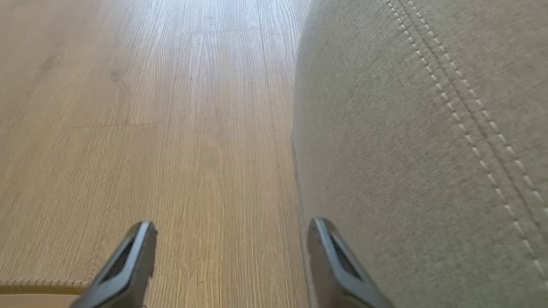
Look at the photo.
Which lies at the greater depth: point (370, 60) or point (171, 215)? Tell me briefly.

Point (171, 215).

What depth does the camera see point (23, 233) at? Tell me briefly.

Close to 0.499 meters.

For point (476, 64) and point (222, 110), which is farther from the camera? Tell me briefly.

Probably point (222, 110).

Report the point-to-point distance between point (222, 110) and point (93, 148). Tell me briefly.

Roughly 0.232 meters.

